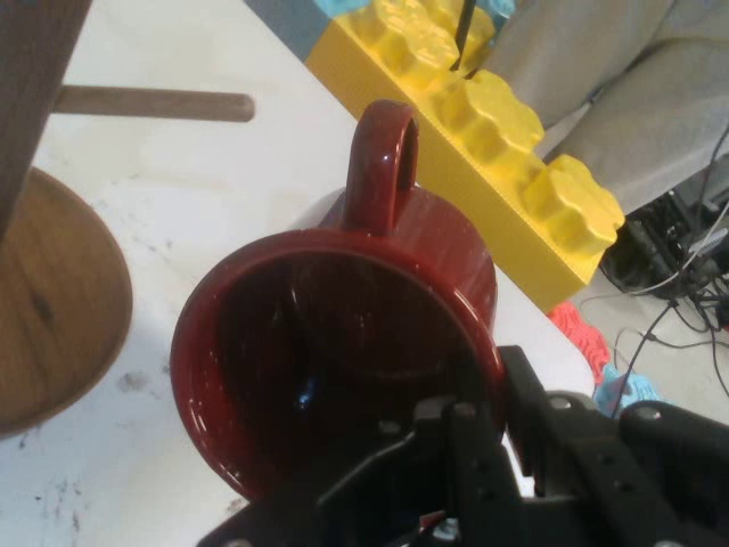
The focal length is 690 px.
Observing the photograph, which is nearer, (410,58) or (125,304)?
(125,304)

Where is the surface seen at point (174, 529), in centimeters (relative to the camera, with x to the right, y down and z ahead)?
(-8.4, 11.4, 30.7)

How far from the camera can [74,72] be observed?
16.41 inches

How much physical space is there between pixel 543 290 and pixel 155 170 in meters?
0.528

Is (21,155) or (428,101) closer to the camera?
(21,155)

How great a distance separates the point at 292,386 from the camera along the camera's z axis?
8.95 inches

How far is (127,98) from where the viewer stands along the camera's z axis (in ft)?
0.729

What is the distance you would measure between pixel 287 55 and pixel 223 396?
406 mm

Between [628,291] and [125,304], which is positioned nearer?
[125,304]

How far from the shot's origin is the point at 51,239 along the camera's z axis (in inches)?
13.21

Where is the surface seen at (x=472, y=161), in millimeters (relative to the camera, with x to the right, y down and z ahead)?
(122, -127, 787)

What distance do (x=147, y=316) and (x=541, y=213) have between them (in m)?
0.542

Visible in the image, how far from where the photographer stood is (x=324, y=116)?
532mm

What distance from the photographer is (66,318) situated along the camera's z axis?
0.318m

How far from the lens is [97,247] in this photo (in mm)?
346

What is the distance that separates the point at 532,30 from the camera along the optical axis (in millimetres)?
864

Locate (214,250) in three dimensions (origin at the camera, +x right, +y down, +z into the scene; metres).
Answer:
(-0.088, -0.013, 0.405)

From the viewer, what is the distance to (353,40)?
0.782 metres

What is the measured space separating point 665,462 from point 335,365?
12.5 cm

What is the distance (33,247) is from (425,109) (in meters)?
0.544

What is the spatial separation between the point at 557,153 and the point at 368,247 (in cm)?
83.2

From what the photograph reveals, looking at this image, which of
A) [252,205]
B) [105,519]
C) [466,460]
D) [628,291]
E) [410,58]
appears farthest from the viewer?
[628,291]

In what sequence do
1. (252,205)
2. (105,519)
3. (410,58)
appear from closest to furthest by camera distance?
(105,519) → (252,205) → (410,58)
